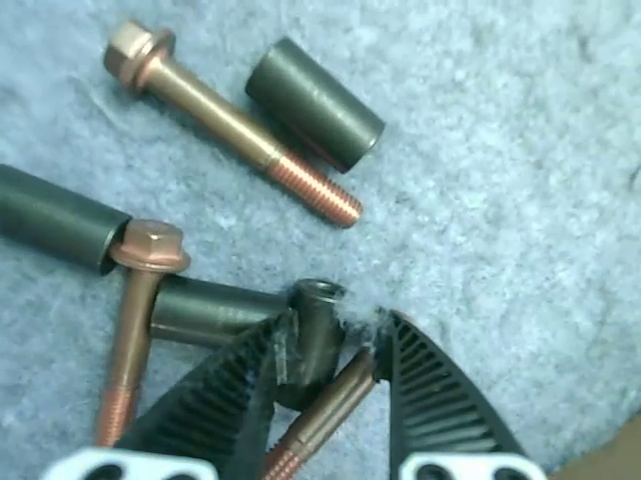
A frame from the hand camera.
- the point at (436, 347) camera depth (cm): 10.9
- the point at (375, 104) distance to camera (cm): 12.8
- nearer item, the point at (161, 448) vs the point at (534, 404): point at (161, 448)
